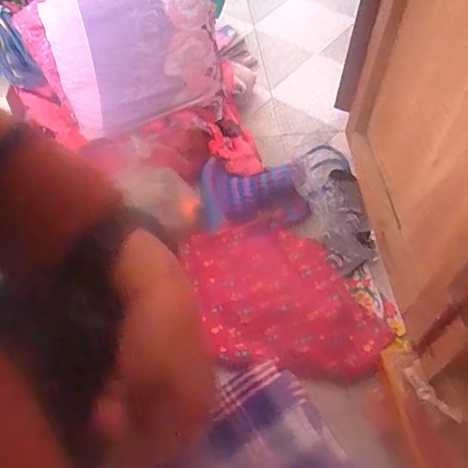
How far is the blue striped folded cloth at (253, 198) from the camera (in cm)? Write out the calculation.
Opposite edges: (202, 212), (308, 206)
True span ≈ 21.7 cm
Span in the image = √((308 - 202)² + (212 - 206)²) = 106 px
Focal length ≈ 470 px
Depth = focal length · true span / span in the image = 470 · 21.7 / 106 = 96.2 cm
